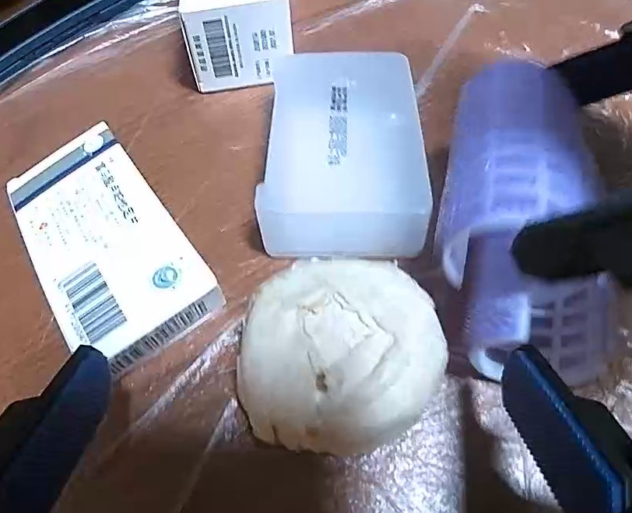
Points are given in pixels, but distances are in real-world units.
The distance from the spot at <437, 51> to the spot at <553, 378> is 0.17 m.
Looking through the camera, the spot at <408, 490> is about 0.12 m away.
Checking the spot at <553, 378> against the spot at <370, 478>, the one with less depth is the spot at <553, 378>.
